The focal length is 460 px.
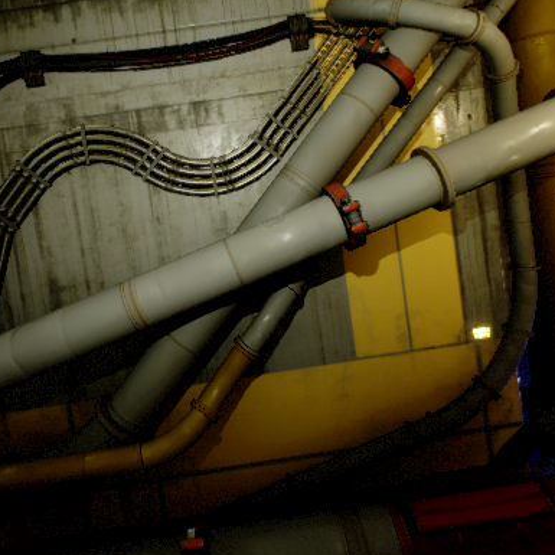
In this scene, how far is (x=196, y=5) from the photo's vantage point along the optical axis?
483 centimetres

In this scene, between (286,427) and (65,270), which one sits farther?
(286,427)

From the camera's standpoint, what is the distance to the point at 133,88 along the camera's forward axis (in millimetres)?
4897

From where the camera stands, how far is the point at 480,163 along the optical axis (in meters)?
4.19

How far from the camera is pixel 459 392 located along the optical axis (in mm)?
5836

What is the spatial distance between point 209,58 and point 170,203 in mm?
1698

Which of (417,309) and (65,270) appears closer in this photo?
(65,270)

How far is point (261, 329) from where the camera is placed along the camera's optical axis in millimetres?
4754

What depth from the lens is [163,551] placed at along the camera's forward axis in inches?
183

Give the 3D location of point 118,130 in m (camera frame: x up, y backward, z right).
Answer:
(1.64, -4.87, -1.78)

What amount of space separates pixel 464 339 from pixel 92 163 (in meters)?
4.78

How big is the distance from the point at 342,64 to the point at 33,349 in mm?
4320

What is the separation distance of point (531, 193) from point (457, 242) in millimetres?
978

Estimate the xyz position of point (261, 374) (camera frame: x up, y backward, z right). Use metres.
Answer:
(-1.10, -5.55, -0.21)

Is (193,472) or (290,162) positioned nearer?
(290,162)

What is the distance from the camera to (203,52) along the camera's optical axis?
4.85 metres

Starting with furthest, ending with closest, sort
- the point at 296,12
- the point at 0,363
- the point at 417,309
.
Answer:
1. the point at 417,309
2. the point at 296,12
3. the point at 0,363

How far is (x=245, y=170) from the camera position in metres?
5.09

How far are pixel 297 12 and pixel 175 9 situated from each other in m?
1.39

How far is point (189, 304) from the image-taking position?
4169 mm

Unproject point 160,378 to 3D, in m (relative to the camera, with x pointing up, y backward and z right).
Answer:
(-0.99, -4.67, -1.19)

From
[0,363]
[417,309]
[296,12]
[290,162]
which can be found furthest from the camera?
[417,309]

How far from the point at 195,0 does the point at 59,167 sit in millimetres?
2422
